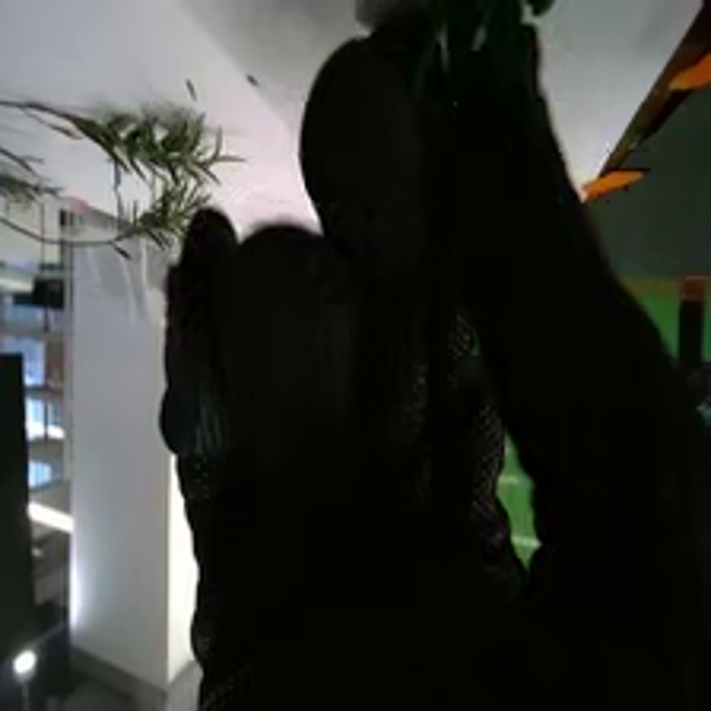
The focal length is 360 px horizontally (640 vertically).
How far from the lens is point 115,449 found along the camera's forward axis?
282.1cm

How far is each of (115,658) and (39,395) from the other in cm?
205.7

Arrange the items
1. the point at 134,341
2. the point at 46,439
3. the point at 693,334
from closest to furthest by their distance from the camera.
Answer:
the point at 693,334 → the point at 134,341 → the point at 46,439

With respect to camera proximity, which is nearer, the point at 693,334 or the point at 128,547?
the point at 693,334

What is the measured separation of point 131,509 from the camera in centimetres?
279.3

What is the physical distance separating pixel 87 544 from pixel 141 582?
1.765 feet

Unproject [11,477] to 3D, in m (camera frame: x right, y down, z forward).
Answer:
(-0.770, 0.156, 0.789)

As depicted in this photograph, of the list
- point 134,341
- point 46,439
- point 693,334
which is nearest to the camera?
point 693,334

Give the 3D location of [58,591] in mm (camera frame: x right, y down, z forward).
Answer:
(-2955, 1325, 3499)

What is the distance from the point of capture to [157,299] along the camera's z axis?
9.011ft

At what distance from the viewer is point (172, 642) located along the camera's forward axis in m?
2.818

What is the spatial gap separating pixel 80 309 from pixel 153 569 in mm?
1339

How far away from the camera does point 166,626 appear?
2.744m

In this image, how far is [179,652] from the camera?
2.887 m

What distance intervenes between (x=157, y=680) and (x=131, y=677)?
23.0cm

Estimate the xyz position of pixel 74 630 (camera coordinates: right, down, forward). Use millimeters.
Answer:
(-2340, 1285, 2926)

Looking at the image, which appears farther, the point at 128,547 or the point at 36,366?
the point at 36,366

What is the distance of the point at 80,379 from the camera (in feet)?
9.499

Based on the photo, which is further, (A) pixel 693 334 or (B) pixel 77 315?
(B) pixel 77 315

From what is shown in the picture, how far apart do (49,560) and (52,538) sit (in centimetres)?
22.4

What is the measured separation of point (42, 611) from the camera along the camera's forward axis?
134.14 inches

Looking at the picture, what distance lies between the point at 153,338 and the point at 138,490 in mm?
685

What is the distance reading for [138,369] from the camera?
277.8 cm
